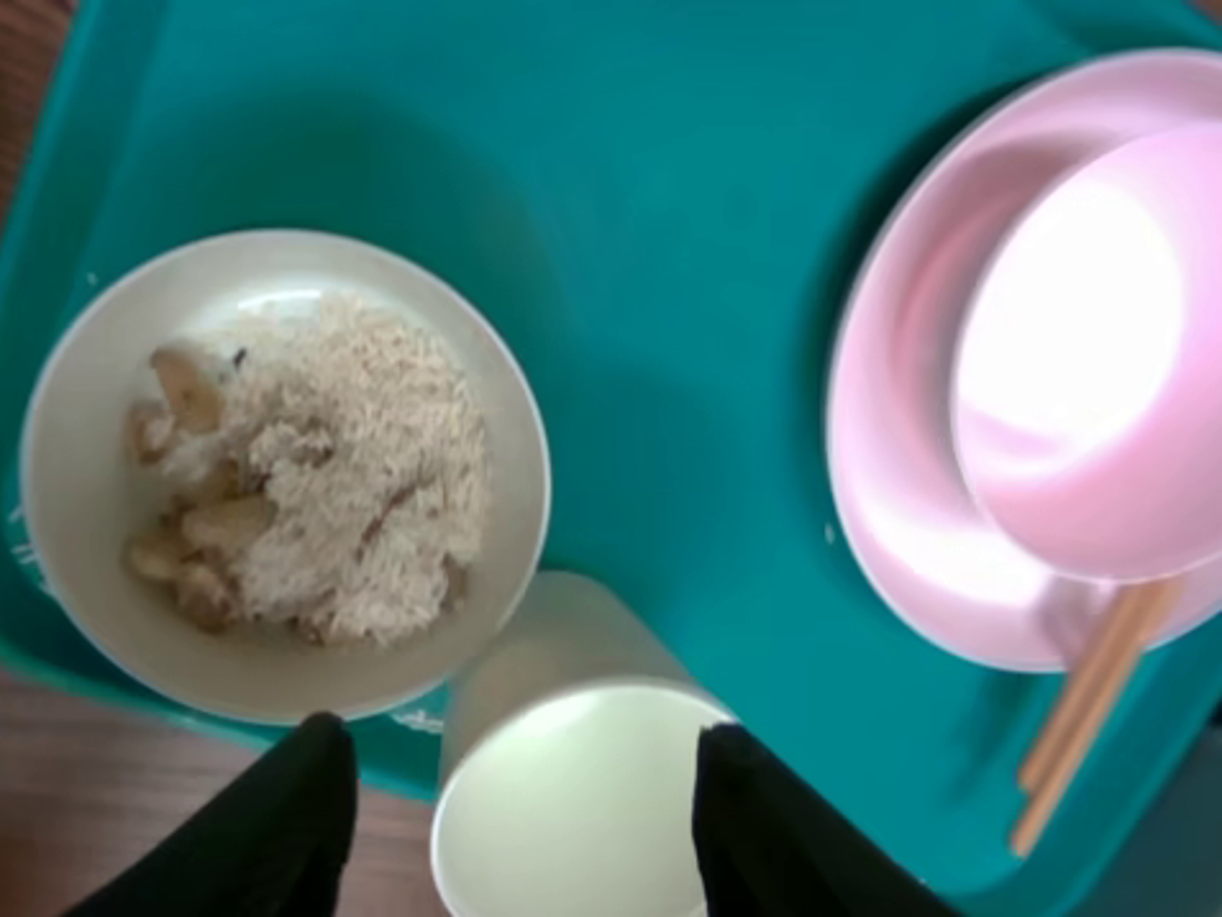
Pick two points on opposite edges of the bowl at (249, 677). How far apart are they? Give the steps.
True size ≈ 12.0 cm
Edges: (21, 477), (549, 477)
Size in the image = 549 − 21 = 528 px
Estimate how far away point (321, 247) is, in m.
0.190
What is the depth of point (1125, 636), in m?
0.265
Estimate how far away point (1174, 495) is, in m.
0.248
